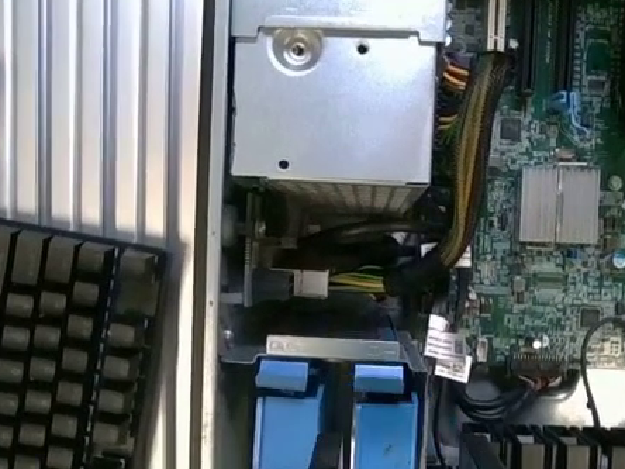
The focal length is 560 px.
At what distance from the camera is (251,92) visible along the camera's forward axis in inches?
7.02

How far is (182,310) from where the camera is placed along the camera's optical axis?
351 mm

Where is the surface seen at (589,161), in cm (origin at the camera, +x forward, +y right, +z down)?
(30.7, 15.8, -4.2)

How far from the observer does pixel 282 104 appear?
177mm

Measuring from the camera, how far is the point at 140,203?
0.359 meters

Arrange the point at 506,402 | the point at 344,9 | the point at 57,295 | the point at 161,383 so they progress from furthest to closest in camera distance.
1. the point at 161,383
2. the point at 57,295
3. the point at 506,402
4. the point at 344,9

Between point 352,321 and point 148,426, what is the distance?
187 millimetres

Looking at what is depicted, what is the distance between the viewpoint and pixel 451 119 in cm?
28.5

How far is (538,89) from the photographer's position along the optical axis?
31.4 centimetres

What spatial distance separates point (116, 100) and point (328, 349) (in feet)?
0.822

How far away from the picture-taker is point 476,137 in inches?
9.30

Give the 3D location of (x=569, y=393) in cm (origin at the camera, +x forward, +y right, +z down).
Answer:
(31.6, 15.5, 9.6)

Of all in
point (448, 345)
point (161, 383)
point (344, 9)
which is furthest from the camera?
point (161, 383)

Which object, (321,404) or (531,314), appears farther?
(531,314)

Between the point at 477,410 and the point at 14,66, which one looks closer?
the point at 477,410

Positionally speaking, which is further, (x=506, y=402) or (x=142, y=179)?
(x=142, y=179)

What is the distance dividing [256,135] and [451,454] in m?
0.228

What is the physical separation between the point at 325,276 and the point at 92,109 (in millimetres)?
212

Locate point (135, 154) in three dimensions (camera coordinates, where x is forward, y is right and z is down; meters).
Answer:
(0.360, -0.109, -0.049)

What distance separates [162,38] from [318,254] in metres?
0.189

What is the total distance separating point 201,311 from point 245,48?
0.083 m

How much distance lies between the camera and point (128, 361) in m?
0.318

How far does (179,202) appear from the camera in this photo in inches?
14.03
